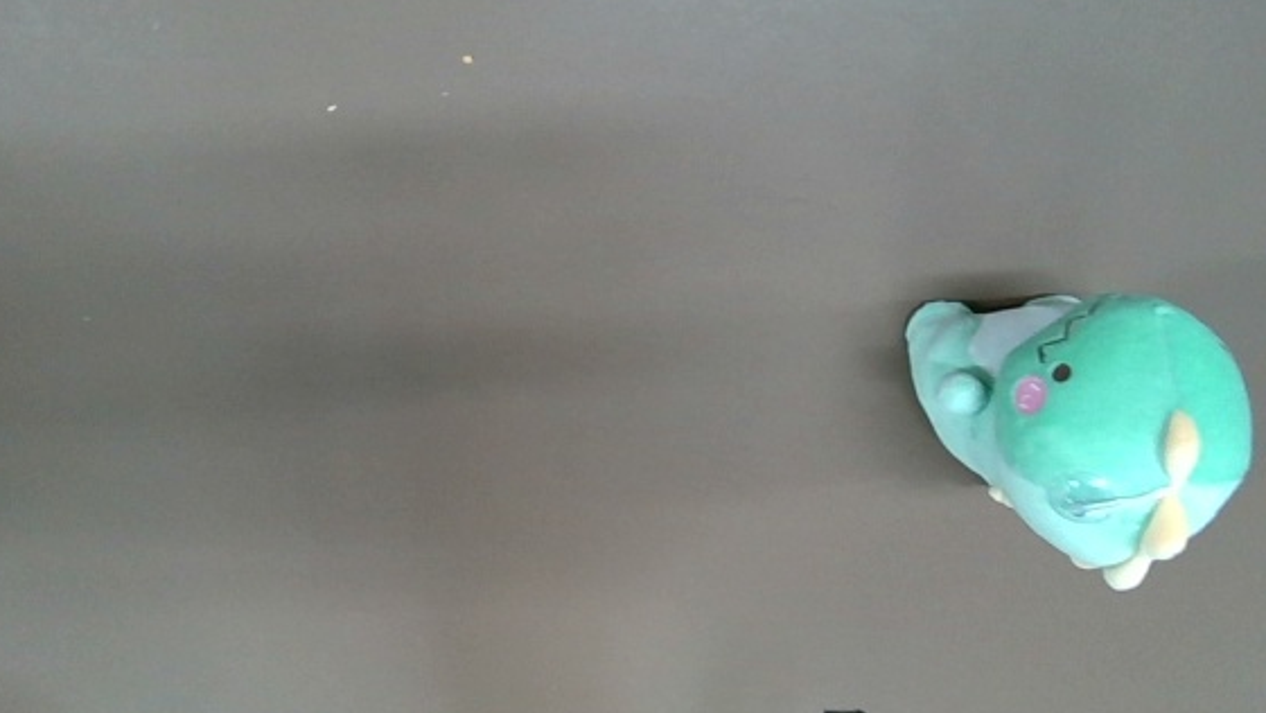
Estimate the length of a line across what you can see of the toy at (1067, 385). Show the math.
Physical size ≈ 15.0 cm
Opposite edges: (981, 314), (1218, 509)
Size in pixels = √((1218 - 981)² + (509 - 314)²) = 307 px
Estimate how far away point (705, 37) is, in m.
0.461
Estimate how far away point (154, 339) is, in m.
0.535
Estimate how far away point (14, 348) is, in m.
0.538
